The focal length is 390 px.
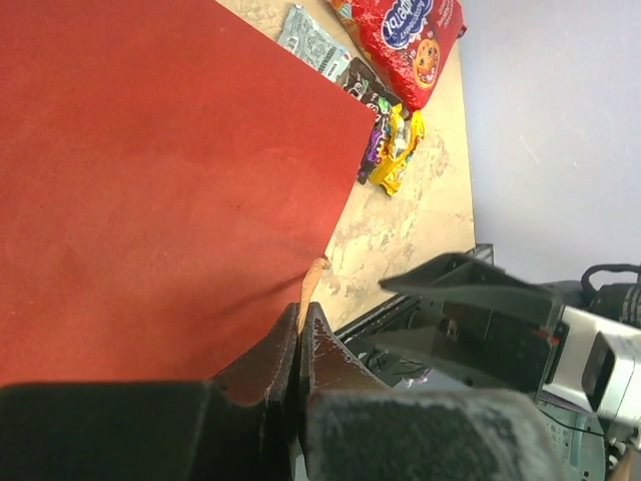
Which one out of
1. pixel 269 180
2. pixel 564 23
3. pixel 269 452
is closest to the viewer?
pixel 269 452

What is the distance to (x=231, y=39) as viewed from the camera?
188 millimetres

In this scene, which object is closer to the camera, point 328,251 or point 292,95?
point 292,95

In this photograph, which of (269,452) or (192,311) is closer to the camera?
(269,452)

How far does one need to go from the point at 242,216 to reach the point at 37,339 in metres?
0.086

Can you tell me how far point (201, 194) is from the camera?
16.6cm

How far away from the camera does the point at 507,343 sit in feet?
0.961

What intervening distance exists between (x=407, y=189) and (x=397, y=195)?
0.029 m

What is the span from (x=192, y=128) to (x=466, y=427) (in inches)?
6.66

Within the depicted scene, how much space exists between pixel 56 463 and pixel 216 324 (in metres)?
0.130

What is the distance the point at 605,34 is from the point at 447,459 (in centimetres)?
77.5

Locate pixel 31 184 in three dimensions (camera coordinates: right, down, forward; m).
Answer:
(-0.114, -0.023, 0.150)

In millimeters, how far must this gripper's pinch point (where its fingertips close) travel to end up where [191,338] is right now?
46

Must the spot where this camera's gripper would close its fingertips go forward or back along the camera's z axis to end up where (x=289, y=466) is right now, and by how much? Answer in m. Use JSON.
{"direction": "back", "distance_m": 0.090}

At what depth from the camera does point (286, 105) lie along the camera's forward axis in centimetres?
19.2

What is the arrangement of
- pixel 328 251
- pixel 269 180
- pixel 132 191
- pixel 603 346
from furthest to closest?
pixel 328 251 → pixel 603 346 → pixel 269 180 → pixel 132 191

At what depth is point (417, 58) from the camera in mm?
539

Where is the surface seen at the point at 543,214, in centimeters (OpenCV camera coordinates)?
(41.3, -5.5, 73.3)

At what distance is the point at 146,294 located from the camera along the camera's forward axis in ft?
0.497

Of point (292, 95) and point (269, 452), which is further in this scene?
point (292, 95)

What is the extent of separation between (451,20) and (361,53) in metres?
0.158

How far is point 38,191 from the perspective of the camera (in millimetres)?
150

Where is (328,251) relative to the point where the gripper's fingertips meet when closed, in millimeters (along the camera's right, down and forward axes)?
(11, -15, 380)

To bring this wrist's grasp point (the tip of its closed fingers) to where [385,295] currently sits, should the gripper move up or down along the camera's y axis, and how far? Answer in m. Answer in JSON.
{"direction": "down", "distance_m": 0.056}

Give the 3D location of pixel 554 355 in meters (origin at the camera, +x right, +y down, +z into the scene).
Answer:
(0.162, 0.079, 0.273)

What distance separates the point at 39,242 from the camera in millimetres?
145

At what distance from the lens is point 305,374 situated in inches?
3.19
